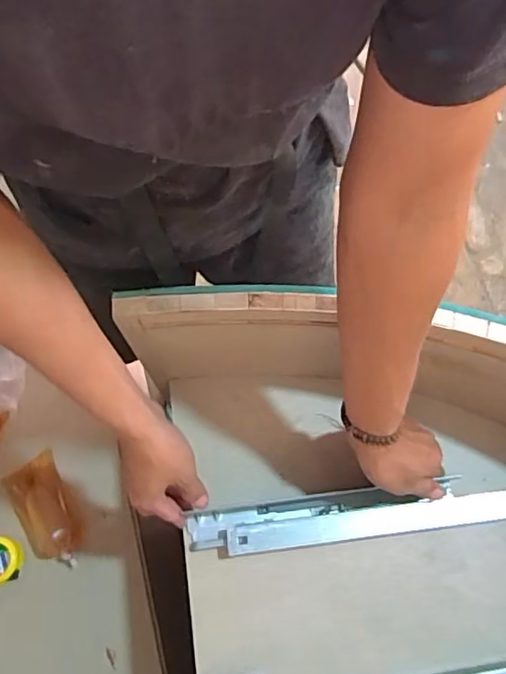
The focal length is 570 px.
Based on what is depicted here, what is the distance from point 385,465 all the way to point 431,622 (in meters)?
0.194

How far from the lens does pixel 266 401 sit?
0.677m

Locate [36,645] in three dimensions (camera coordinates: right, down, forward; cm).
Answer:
(-32.1, 46.0, 84.2)

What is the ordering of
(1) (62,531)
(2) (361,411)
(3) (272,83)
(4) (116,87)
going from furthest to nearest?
1. (1) (62,531)
2. (2) (361,411)
3. (3) (272,83)
4. (4) (116,87)

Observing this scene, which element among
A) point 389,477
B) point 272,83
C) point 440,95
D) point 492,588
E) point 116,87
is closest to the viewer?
point 440,95

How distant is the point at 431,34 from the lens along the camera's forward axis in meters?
0.235

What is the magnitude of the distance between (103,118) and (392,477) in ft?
1.299

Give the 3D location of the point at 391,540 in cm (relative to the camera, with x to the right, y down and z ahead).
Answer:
(15.3, 22.5, 61.4)

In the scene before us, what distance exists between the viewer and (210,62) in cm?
31.2

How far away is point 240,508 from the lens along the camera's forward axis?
0.629 m

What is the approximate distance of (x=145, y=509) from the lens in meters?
0.549

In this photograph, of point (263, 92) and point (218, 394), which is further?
point (218, 394)

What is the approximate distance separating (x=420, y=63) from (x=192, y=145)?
0.524 ft

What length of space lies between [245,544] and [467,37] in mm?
509

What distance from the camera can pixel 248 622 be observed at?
1.934 feet

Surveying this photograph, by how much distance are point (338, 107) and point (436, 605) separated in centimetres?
50.4

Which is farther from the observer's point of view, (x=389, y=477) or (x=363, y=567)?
(x=363, y=567)

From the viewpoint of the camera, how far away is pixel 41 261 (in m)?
0.418

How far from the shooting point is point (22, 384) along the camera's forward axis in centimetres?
95.6

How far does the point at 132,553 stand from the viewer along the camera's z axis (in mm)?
879

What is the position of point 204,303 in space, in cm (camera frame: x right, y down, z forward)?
(-4.3, -3.0, 51.1)

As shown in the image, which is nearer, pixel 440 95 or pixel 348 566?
pixel 440 95

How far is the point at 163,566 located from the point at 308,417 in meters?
0.400
